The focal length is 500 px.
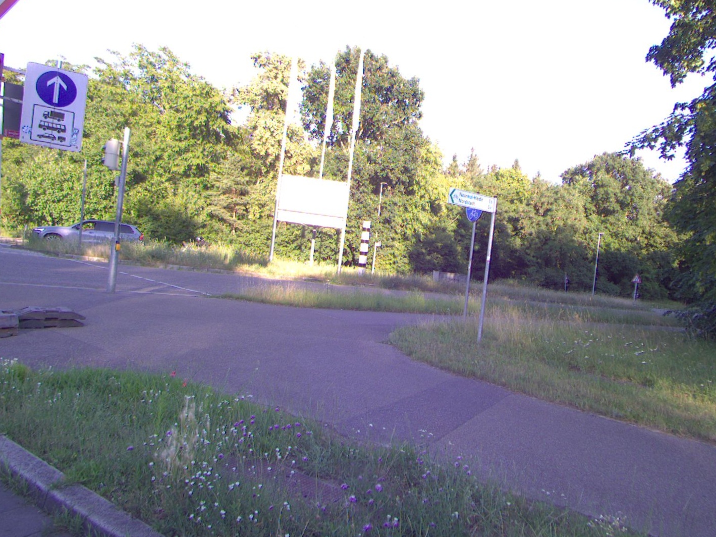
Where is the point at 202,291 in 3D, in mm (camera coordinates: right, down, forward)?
(-4286, 631, 14255)

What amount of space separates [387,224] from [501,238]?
28104 mm

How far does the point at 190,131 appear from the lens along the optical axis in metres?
49.9

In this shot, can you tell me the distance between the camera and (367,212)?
46391mm

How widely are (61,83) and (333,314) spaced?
7.09 m

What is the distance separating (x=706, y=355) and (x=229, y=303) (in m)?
10.5

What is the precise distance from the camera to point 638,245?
67.4 metres

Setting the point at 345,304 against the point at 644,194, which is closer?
the point at 345,304

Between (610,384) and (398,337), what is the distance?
3451 mm

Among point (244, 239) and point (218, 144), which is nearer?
point (244, 239)

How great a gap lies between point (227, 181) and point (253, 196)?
8.06ft

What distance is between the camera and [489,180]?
70.7m

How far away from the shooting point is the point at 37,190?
3913 centimetres

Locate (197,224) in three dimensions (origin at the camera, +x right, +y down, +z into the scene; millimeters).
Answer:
(-13207, -3500, 42754)

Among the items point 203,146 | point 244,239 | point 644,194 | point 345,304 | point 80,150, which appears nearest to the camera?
point 80,150

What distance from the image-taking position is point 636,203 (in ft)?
221

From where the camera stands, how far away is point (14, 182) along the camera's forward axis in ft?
142

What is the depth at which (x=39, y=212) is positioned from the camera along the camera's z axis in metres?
41.2

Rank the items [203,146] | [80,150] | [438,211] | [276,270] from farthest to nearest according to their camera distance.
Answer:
[438,211]
[203,146]
[276,270]
[80,150]

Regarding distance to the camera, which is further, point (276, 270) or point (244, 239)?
point (244, 239)

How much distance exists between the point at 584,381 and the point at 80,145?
23.1 ft

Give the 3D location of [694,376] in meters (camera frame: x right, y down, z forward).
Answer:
(5.49, 1.69, 7.66)

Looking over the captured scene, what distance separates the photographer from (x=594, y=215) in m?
69.1
